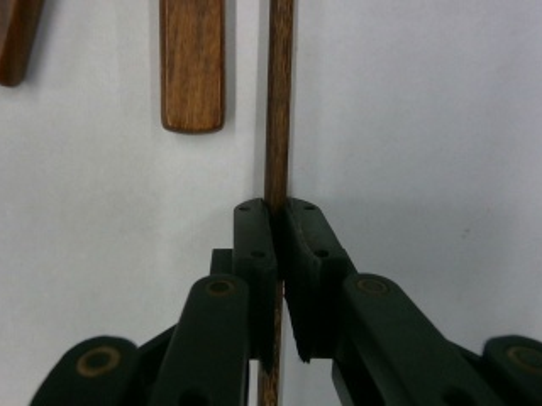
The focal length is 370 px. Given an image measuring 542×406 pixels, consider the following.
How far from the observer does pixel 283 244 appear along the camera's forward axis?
91mm

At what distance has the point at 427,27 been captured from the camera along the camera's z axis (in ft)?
0.324

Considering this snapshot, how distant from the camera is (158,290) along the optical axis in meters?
0.115

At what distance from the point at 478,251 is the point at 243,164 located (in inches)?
2.99

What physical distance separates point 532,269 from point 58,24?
15.5cm

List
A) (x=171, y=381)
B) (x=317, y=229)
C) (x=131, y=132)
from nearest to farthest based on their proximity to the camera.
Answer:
(x=171, y=381) → (x=317, y=229) → (x=131, y=132)

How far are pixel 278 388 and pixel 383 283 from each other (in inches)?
2.51

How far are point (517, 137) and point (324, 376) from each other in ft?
0.297

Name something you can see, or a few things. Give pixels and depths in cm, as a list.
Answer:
- single chopstick [278,102]: 10.1 cm

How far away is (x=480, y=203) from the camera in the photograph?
11.2 cm

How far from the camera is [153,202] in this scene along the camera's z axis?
0.108 meters

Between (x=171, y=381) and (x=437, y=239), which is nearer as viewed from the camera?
(x=171, y=381)

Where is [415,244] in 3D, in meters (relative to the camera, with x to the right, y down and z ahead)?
(0.043, 0.013, 0.114)

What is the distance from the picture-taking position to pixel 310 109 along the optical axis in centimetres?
10.3

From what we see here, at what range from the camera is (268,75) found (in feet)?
0.327

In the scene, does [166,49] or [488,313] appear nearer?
[166,49]

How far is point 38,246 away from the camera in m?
0.110

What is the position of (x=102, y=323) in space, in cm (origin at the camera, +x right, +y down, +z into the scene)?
(-5.6, 4.0, 11.7)
